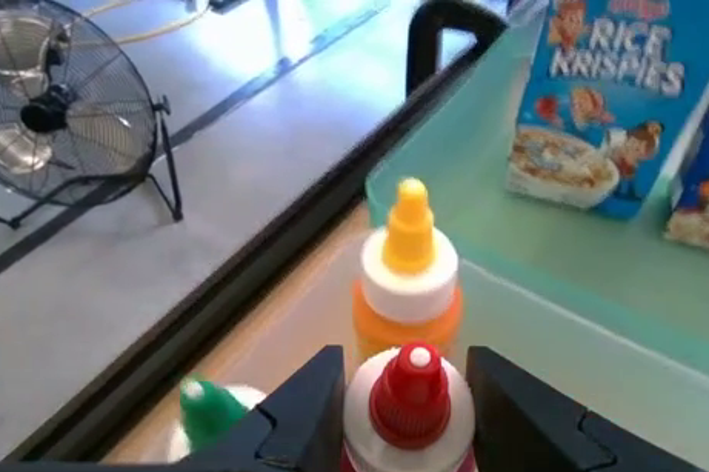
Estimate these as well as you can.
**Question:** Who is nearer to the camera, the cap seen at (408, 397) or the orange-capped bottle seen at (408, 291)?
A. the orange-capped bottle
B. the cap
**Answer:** B

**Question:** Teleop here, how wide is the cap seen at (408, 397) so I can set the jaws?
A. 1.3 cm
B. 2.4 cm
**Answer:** A

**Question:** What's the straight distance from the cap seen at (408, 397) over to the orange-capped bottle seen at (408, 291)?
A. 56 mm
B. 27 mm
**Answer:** A

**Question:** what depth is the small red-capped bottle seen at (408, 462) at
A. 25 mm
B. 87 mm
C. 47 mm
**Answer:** B

